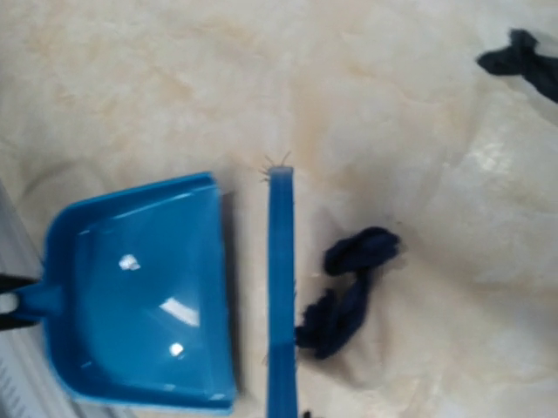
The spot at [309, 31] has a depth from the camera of 24.3 cm.
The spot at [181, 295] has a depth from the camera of 24.5 cm.
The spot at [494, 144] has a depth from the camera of 18.4 cm.
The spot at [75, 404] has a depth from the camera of 29.9 cm.
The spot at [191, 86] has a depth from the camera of 28.3 cm.
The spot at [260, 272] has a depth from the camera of 23.6 cm.
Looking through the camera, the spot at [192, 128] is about 27.7 cm away.
